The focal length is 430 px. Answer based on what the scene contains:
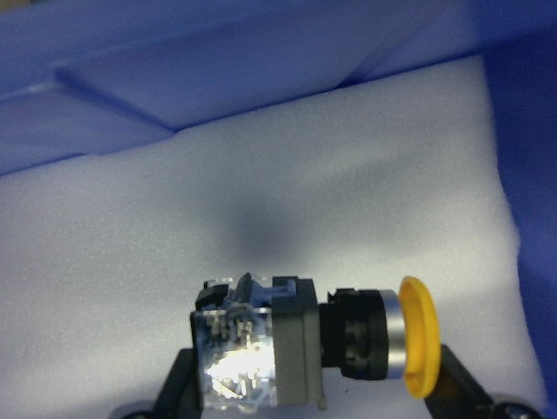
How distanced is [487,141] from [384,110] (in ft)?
0.163

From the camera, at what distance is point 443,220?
19.3 centimetres

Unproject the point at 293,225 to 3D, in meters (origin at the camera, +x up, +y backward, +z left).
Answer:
(-0.007, -0.189, -0.006)

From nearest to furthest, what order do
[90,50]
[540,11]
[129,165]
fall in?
[90,50] < [540,11] < [129,165]

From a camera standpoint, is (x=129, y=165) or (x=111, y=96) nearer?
(x=111, y=96)

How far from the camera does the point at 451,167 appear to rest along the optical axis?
0.627 ft

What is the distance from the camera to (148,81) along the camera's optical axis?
0.095 metres

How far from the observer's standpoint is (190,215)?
0.185 meters

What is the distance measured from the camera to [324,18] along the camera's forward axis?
0.084m

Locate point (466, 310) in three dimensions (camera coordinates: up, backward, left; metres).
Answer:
(-0.047, -0.197, -0.087)

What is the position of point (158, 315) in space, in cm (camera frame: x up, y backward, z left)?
(-4.6, -18.7, 5.3)

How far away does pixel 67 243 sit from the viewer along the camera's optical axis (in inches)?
7.14

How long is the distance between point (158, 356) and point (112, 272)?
0.138ft

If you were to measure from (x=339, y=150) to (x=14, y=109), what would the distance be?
5.20 inches

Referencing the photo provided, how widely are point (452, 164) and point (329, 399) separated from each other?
121 millimetres

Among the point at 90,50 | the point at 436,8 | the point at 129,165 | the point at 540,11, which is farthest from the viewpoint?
the point at 129,165

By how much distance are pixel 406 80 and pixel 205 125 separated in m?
0.090

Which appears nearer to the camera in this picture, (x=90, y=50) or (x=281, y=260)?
(x=90, y=50)

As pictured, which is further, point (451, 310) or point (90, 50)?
point (451, 310)

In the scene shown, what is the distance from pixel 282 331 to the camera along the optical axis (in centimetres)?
11.5

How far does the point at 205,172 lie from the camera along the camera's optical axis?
0.183 m

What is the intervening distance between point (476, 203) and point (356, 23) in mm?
129

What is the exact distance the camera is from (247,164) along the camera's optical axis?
0.185m
